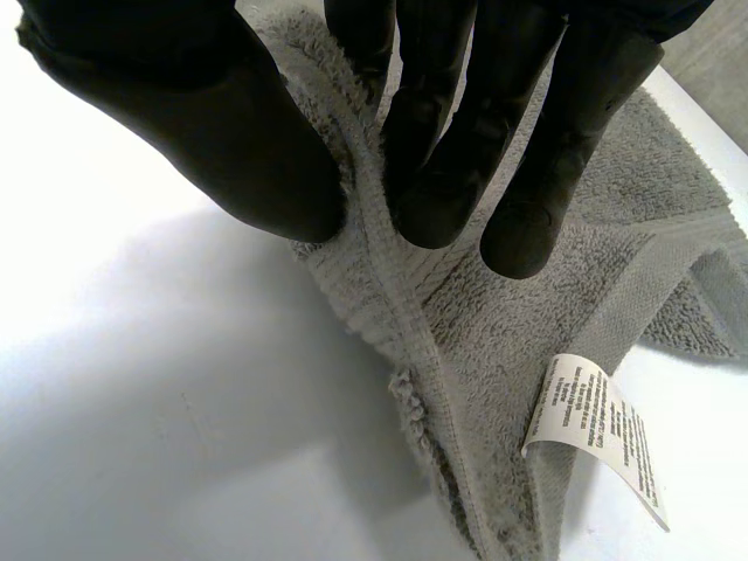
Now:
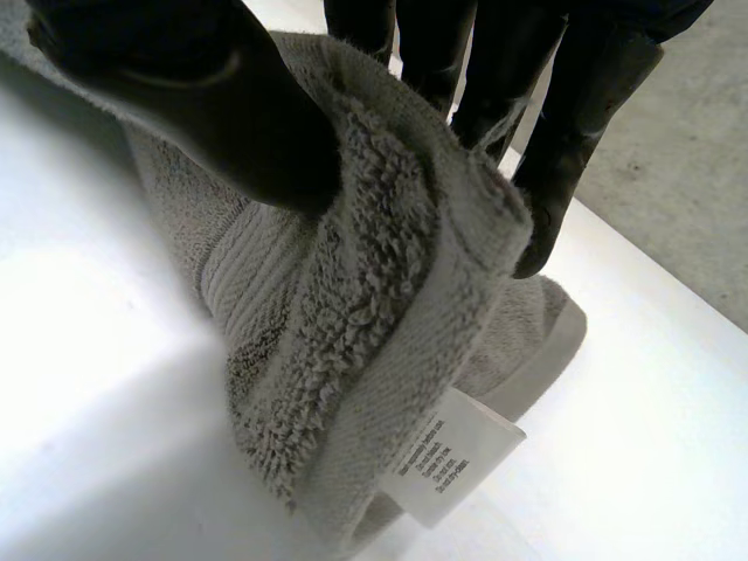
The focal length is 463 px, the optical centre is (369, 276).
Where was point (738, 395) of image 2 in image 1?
out of view
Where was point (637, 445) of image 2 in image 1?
out of view
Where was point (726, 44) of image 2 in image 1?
out of view
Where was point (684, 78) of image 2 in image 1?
out of view
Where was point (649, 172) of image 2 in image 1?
out of view
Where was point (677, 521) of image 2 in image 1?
out of view
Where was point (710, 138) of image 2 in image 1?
out of view
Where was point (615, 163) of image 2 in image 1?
out of view
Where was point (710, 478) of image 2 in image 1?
out of view
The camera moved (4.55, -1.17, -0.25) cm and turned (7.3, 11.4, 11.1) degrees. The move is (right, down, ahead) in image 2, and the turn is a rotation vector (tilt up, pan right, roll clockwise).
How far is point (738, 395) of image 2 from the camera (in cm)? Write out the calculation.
Match in image 1: out of view, so can't triangulate
Estimated depth ≈ 40.3 cm
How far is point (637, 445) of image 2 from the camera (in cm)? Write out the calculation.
Match in image 1: out of view, so can't triangulate
Estimated depth ≈ 27.7 cm
